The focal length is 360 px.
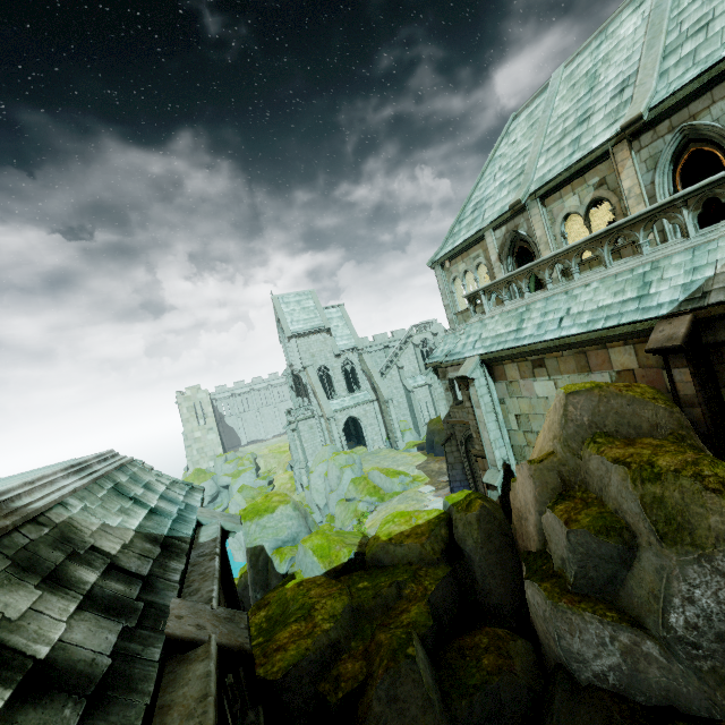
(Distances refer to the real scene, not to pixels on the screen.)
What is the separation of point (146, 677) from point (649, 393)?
9523 millimetres

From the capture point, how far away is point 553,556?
314 inches

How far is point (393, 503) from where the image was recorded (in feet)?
81.5

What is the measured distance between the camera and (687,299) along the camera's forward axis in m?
7.78

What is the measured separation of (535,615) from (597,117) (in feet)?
49.7

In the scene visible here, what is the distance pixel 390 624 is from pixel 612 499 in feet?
18.2

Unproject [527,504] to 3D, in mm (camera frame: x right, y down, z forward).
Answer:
(4202, 3625, 9242)

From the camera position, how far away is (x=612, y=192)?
38.6ft

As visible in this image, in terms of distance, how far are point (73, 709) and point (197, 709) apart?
2.64 ft

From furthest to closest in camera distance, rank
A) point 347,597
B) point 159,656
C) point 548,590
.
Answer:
point 347,597
point 548,590
point 159,656

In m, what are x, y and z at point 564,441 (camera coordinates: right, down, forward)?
(4.66, 1.81, 8.35)

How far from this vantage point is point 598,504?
7.24 meters

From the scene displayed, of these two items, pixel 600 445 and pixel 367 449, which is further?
pixel 367 449

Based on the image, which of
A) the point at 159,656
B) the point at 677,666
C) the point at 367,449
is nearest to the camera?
the point at 159,656

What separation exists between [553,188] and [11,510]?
53.9ft

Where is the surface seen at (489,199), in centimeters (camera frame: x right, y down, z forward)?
(624, -796, 1775)

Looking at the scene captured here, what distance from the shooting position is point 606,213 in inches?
947

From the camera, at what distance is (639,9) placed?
12703mm

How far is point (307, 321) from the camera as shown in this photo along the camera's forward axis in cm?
4331

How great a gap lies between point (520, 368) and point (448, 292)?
29.0 ft

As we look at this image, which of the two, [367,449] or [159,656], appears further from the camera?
[367,449]

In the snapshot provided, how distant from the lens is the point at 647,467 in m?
6.37

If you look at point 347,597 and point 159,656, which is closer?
point 159,656
